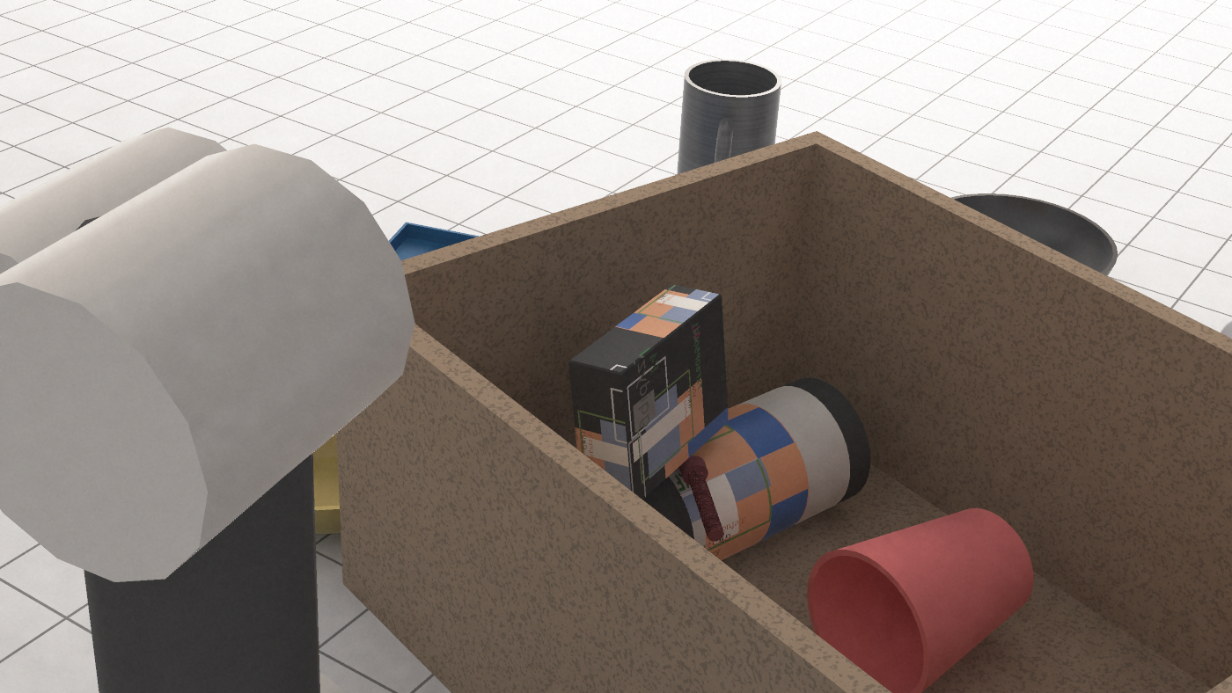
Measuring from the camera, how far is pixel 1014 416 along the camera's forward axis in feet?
2.786

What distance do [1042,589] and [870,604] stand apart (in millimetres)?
104

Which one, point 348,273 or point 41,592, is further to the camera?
point 41,592

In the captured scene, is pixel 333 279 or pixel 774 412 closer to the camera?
pixel 333 279

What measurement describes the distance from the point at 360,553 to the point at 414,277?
14.1 cm

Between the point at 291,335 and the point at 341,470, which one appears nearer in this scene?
the point at 291,335

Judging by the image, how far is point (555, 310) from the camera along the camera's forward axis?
833 millimetres

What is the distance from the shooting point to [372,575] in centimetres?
80.9

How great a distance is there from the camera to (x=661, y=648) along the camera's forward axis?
0.624m

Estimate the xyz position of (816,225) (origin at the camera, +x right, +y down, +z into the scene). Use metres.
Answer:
(0.108, -0.065, 0.923)

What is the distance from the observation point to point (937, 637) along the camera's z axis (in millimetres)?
744

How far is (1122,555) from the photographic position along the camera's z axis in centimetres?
82.0

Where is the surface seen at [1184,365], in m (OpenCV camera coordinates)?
(0.252, 0.008, 0.759)

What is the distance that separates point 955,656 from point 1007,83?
78.6 centimetres

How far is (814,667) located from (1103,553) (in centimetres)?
32.5

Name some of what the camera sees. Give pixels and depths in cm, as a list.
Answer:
- box [652,388]: 76.5 cm
- cup [940,587]: 75.3 cm

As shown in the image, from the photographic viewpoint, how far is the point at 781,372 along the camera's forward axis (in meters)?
0.974

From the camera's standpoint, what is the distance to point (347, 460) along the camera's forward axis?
2.602ft
